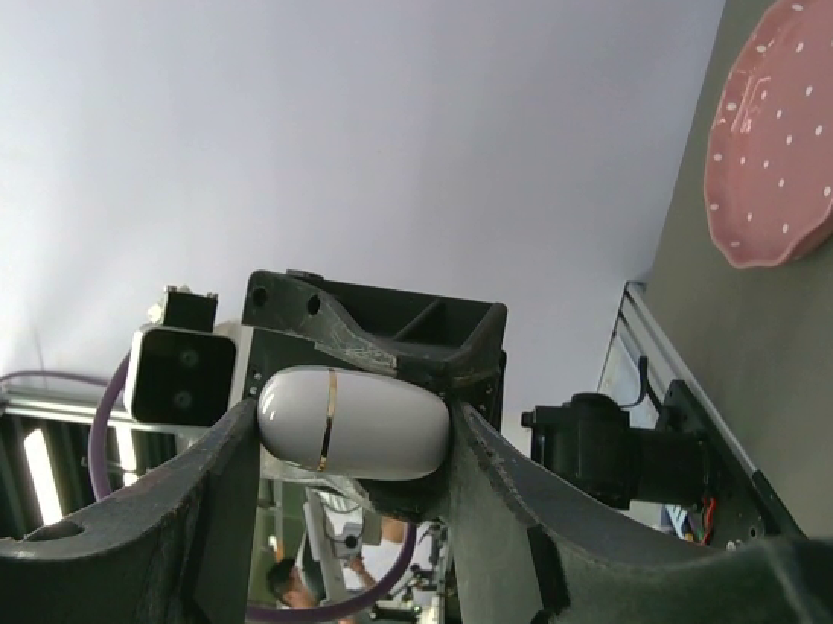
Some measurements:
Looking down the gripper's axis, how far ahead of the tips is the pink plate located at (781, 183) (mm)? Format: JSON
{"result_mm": 273}
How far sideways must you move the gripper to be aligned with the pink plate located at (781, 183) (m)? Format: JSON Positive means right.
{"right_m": 0.297}
